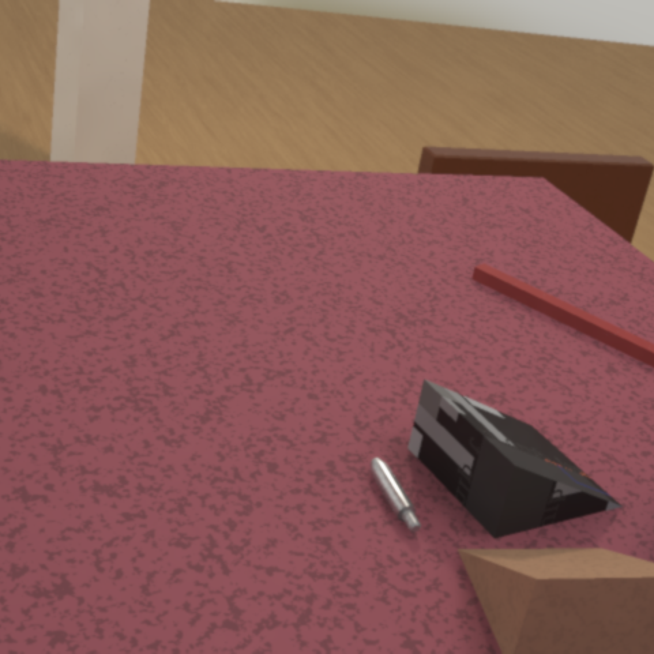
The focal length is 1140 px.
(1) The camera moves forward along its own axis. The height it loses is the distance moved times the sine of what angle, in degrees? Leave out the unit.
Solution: 27
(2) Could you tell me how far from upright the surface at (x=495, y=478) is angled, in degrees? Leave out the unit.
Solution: 0
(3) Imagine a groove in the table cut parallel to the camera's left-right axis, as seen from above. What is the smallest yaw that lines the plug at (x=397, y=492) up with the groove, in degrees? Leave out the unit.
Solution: 71
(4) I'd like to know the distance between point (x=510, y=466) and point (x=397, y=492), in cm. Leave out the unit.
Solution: 5.6
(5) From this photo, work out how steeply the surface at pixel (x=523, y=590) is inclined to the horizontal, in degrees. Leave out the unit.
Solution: 90
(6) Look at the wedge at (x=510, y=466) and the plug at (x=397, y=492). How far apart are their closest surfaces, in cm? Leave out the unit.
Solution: 2.4
